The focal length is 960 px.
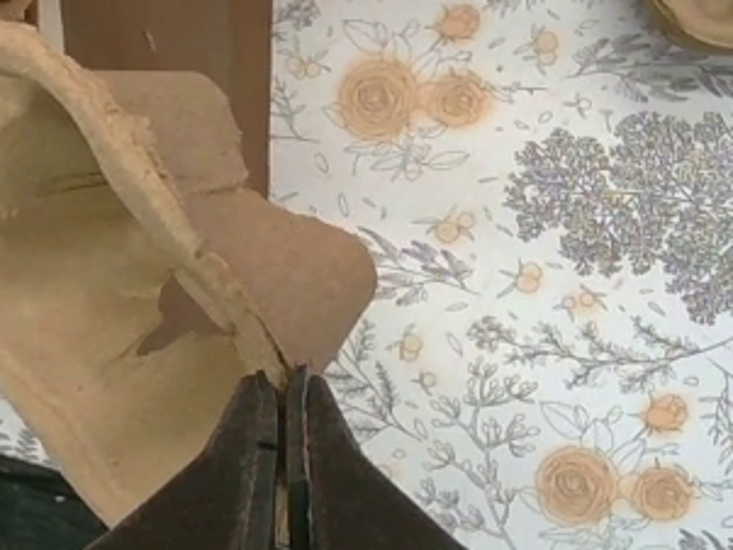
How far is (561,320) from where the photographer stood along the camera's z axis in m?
0.487

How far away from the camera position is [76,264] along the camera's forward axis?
215 mm

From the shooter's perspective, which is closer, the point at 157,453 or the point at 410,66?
the point at 157,453

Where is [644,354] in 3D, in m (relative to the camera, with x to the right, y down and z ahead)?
(0.136, 0.039, 0.481)

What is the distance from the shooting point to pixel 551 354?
488 mm

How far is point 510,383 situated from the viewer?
49.0 cm

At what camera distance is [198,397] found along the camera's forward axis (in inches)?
8.16

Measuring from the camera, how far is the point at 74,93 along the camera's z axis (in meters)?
0.138

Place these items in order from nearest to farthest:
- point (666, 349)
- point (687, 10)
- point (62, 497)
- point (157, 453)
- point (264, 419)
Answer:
point (264, 419) → point (157, 453) → point (687, 10) → point (666, 349) → point (62, 497)

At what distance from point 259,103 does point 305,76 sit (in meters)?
0.035

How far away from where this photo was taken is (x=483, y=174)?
0.492 meters

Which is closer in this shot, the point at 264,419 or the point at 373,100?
the point at 264,419

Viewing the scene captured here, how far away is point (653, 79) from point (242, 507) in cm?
43.4

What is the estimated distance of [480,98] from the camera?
49.2 centimetres

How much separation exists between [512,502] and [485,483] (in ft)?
0.053

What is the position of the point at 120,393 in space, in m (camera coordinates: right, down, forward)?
(-0.055, 0.026, 0.209)

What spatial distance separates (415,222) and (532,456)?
0.433ft

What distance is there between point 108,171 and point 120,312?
82 mm

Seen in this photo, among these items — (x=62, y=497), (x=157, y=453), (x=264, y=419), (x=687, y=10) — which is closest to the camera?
(x=264, y=419)

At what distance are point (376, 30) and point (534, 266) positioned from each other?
0.146 metres

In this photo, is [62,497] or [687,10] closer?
[687,10]

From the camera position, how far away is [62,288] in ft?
0.702

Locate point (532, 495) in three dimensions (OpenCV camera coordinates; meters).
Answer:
(0.083, 0.111, 0.489)
